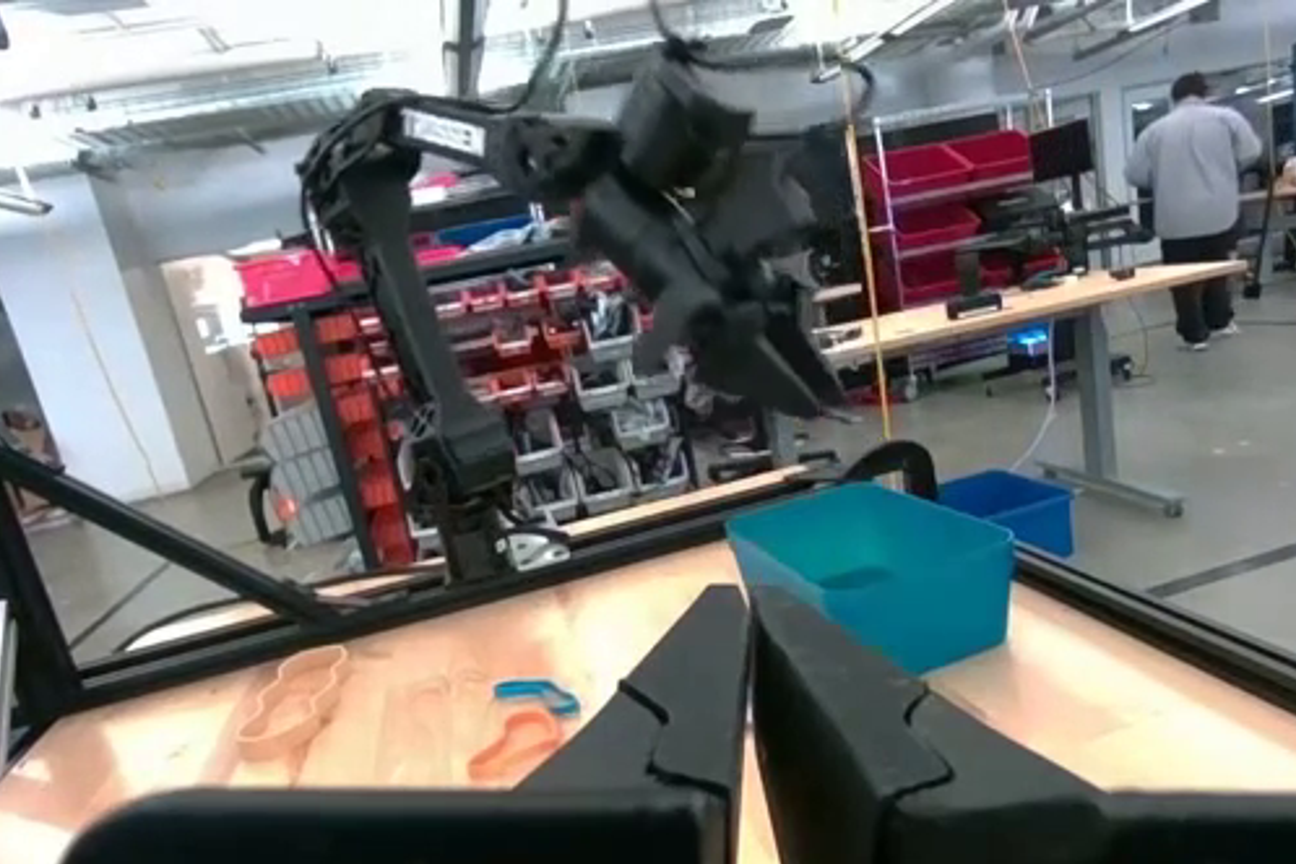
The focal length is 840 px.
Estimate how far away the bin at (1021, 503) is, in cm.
249.3
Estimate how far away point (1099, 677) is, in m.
0.447
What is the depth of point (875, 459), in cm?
81.7
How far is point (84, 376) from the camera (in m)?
4.840
